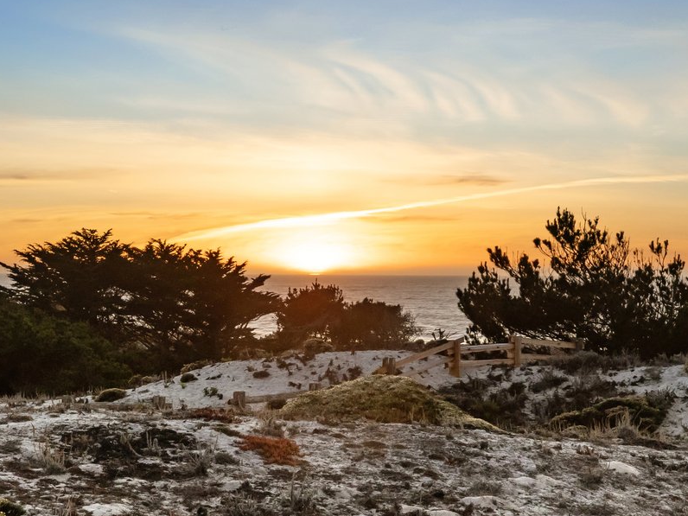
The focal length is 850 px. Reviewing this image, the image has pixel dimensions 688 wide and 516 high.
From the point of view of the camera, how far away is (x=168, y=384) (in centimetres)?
2540

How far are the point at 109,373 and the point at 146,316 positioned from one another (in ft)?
37.1

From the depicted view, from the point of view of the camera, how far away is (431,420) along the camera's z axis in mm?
12998

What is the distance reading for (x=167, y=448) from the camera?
9.19 meters

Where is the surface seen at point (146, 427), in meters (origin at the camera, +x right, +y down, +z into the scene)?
(-2.29, 1.96, 9.69)

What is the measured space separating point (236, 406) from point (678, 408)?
1232 cm

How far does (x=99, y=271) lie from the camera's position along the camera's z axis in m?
43.4

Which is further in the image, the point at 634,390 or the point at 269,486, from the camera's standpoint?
the point at 634,390

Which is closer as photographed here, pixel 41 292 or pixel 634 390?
pixel 634 390

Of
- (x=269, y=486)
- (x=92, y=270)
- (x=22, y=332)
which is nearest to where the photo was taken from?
(x=269, y=486)

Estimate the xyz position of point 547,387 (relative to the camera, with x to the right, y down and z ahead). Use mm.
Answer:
(5717, 3658, 24014)

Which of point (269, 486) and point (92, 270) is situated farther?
point (92, 270)

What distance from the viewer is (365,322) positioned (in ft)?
157

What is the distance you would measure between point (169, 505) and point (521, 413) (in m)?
16.3

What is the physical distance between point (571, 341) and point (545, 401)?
21.4ft

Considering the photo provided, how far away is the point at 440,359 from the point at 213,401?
733 centimetres

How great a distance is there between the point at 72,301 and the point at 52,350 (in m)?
14.6

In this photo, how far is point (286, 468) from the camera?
8938 millimetres

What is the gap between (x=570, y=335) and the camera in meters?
30.5

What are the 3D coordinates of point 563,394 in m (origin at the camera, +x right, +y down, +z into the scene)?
(5.99, 3.73, 23.29)

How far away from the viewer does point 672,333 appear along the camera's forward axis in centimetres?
2903

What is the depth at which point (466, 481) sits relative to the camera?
9105 mm

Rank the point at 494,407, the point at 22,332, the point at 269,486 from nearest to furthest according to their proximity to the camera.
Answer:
1. the point at 269,486
2. the point at 494,407
3. the point at 22,332
